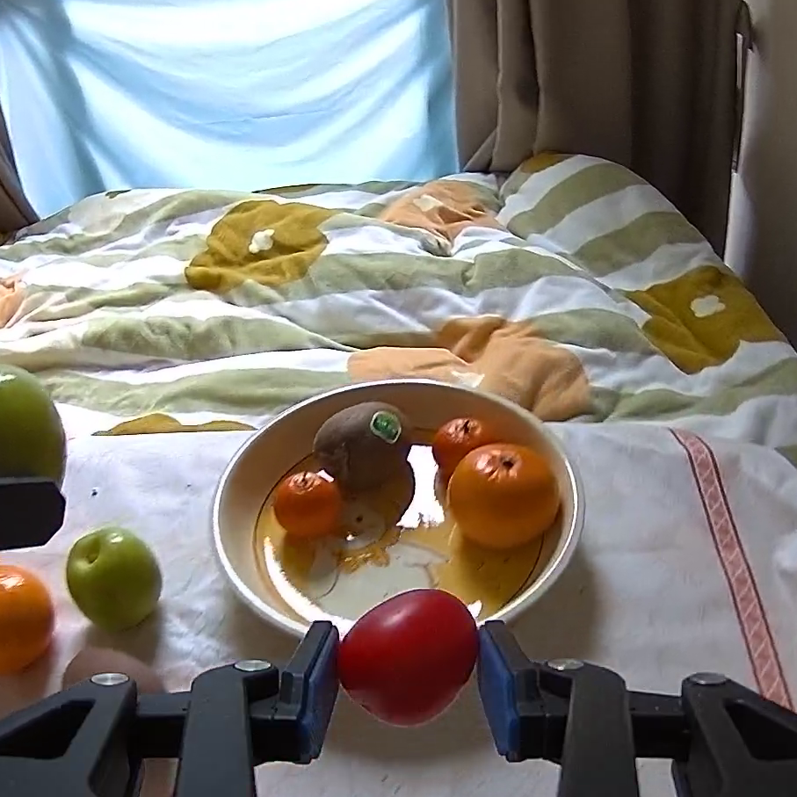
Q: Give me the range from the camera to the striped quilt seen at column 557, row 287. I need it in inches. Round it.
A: 33
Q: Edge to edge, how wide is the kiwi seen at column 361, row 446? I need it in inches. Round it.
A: 2
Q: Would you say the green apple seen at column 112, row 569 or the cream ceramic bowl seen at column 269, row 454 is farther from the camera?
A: cream ceramic bowl
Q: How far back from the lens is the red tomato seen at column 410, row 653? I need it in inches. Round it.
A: 5
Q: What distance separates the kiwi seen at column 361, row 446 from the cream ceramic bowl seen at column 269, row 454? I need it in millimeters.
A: 65
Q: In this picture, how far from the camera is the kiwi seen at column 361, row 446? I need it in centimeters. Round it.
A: 36
